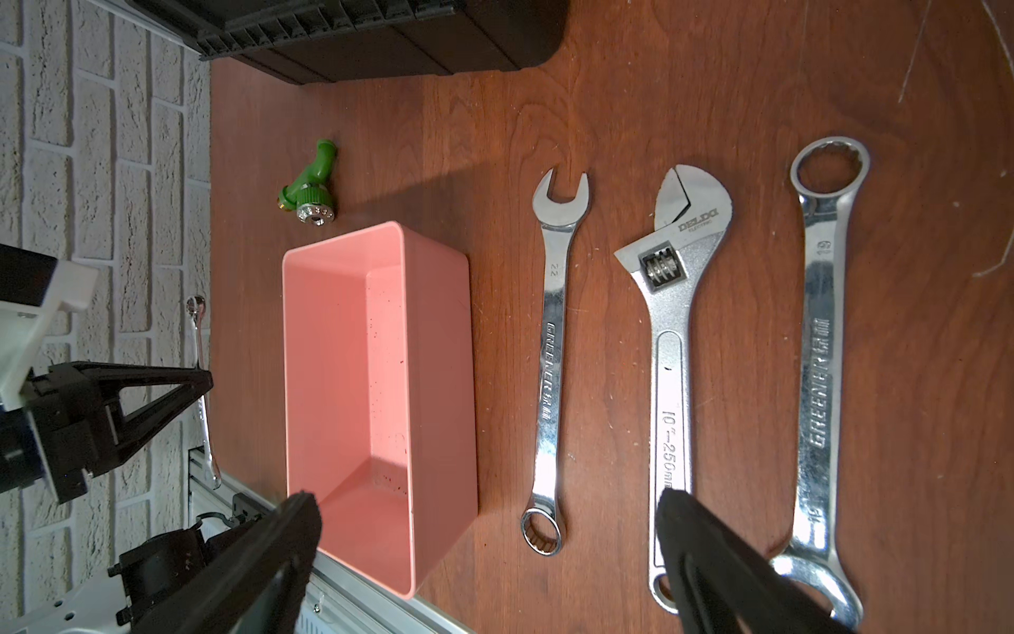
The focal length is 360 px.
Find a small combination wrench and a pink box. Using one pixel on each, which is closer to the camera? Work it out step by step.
Small combination wrench: at (195, 335), depth: about 57.1 cm
Pink box: at (375, 287), depth: about 36.7 cm
Compare the depths: 36.7 < 57.1
Answer: pink box
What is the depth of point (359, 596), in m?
0.379
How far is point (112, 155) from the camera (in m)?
0.569
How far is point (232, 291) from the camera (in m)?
0.566
